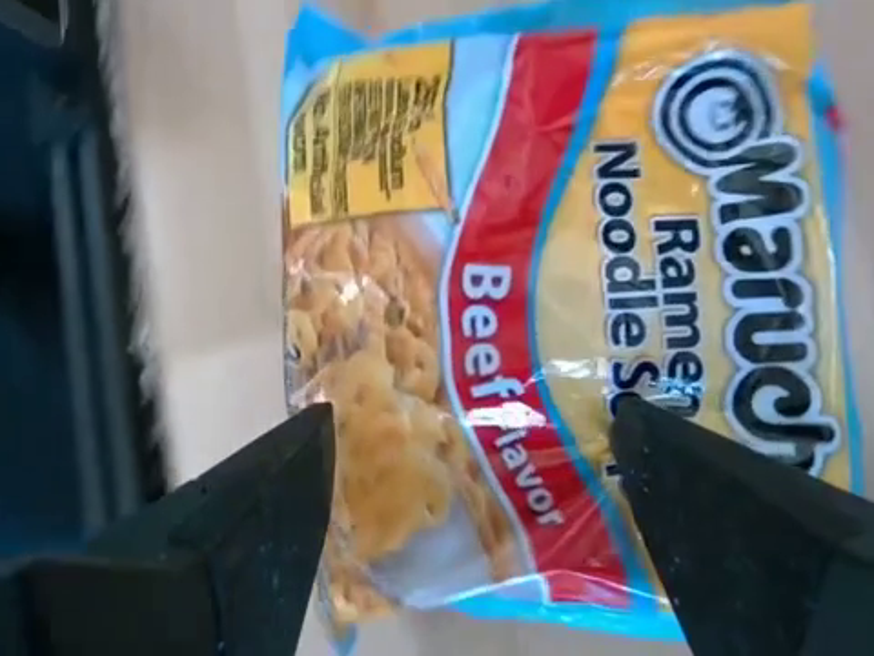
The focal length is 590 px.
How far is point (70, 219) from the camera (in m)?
0.193
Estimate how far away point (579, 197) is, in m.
0.102
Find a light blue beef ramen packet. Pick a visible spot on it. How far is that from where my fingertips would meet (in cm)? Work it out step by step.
Where the fingertips would meet: at (486, 428), depth ≈ 10.9 cm
Light blue beef ramen packet: at (578, 290), depth ≈ 10.1 cm
Forward = object depth − fingertip depth = 10.1 − 10.9 = -0.8 cm
Right of the fingertips ≈ 1.5 cm
Down from the fingertips ≈ -2.5 cm
Distance = √(forward² + right² + down²) = √((-0.8)² + 1.5² + (-2.5)²) = 3.0 cm
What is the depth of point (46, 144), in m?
0.197
